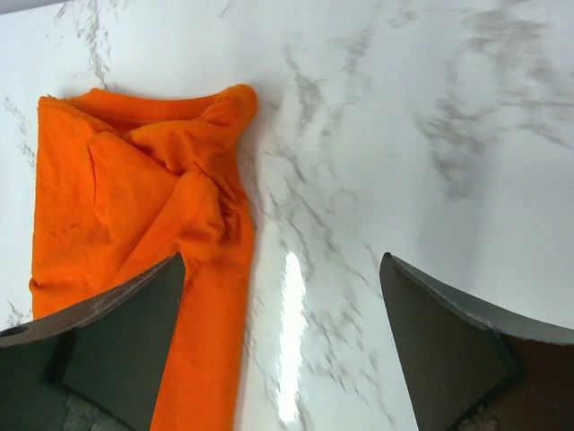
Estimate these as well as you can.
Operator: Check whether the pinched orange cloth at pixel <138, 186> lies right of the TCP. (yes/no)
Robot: no
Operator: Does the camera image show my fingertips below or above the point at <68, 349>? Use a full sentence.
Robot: The fingertips appear above the point at <68, 349> in the camera image.
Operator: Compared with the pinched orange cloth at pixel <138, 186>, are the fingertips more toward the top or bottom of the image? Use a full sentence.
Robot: The fingertips are nearer the bottom of the image than the pinched orange cloth at pixel <138, 186>.
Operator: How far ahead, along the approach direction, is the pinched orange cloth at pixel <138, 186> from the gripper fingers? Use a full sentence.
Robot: The fingertips would come level with the pinched orange cloth at pixel <138, 186> after a forward move of 0.070 metres.
